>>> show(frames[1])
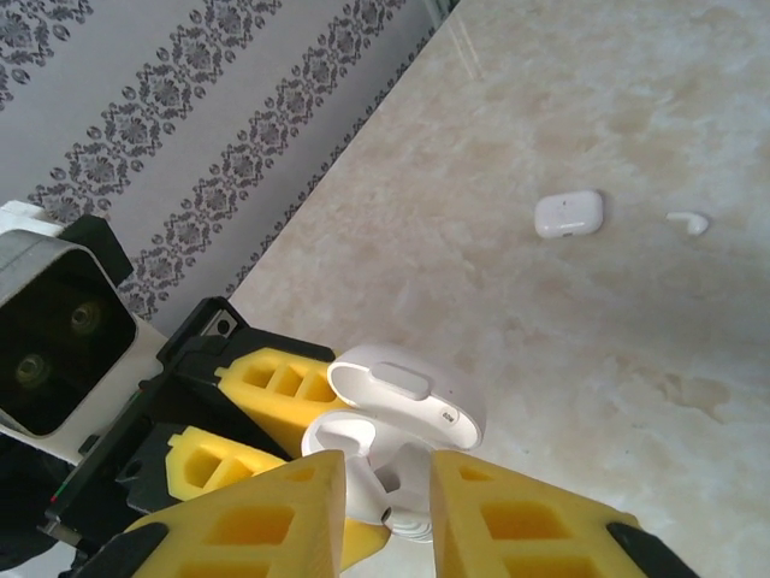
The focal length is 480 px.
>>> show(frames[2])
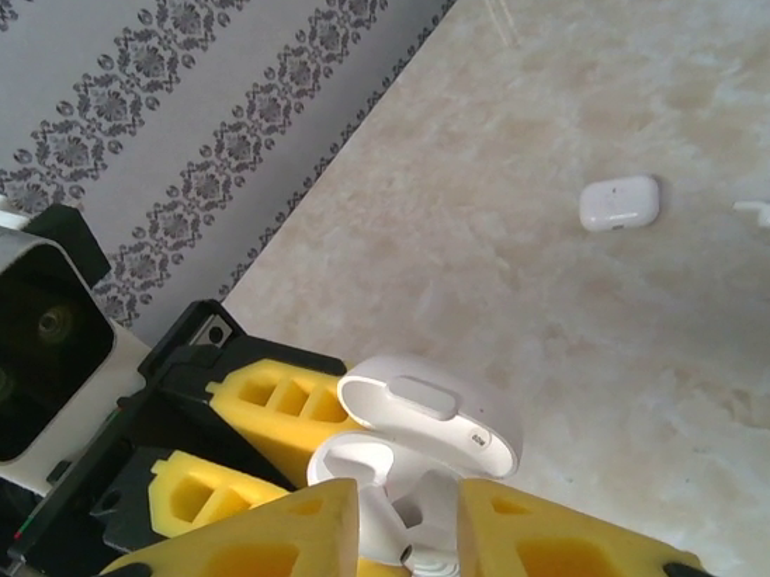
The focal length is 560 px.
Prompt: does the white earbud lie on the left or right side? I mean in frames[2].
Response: Right

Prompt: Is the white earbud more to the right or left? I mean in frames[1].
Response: Right

